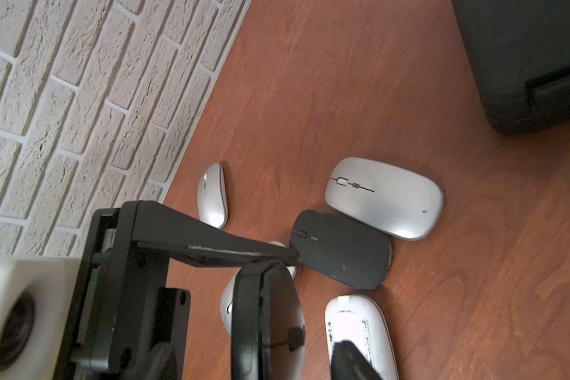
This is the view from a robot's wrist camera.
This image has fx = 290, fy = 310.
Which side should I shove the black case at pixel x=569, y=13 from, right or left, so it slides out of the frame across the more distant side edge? right
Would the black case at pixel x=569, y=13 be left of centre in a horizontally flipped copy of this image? yes
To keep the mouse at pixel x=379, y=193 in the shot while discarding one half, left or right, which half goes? left
